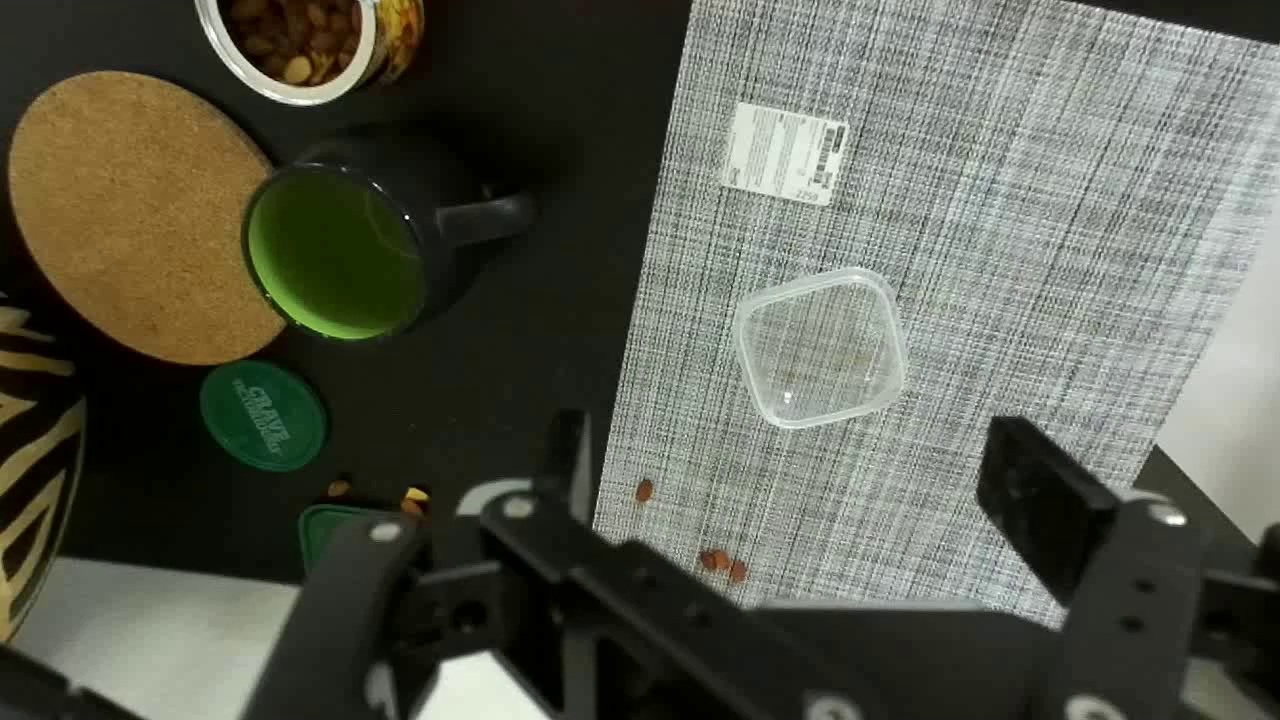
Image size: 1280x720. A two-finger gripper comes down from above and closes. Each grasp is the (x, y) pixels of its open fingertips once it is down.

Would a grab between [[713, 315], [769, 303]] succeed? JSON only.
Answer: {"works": false, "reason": "finger_hits_object"}

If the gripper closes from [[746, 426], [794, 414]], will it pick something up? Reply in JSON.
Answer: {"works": false, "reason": "finger_hits_object"}

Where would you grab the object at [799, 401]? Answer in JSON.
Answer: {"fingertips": [[728, 365], [778, 354]]}

